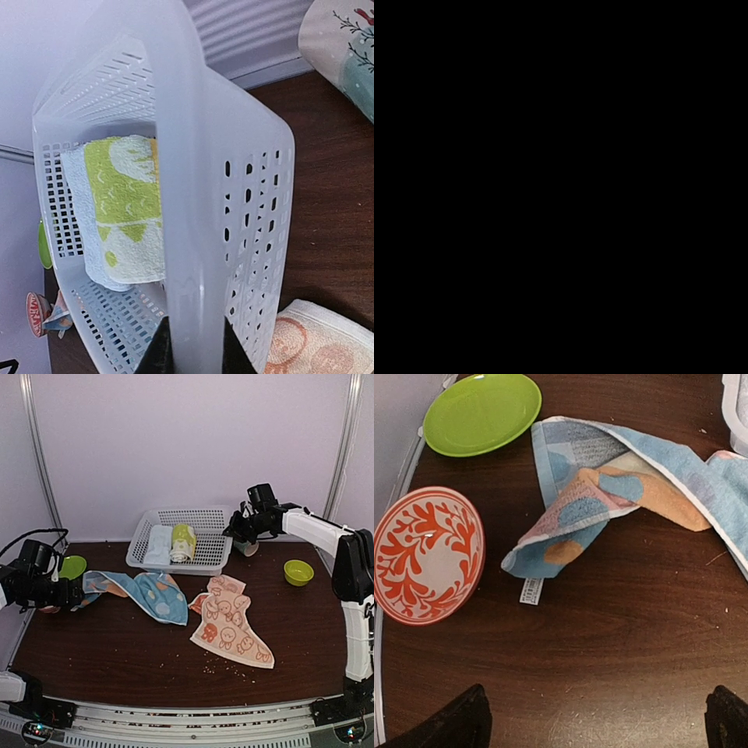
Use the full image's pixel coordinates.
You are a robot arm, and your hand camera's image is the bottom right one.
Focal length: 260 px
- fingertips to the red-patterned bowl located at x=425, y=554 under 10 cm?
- no
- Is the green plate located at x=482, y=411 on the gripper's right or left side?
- left
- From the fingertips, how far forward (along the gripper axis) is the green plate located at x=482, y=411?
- 25.3 cm
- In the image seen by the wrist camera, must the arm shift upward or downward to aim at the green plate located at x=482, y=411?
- up
